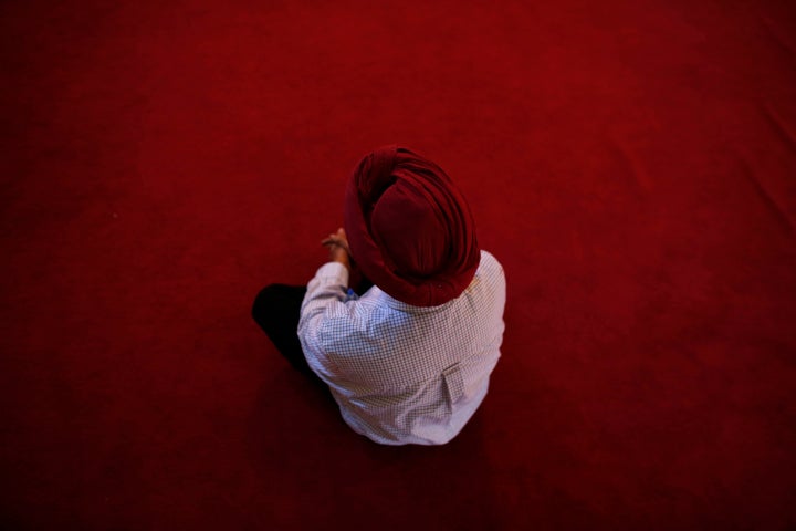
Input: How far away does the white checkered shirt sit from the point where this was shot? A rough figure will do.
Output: 1.14m.
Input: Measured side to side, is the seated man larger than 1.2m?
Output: No.
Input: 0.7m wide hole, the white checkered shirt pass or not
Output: Yes.
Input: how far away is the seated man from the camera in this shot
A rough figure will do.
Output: 1.11m.
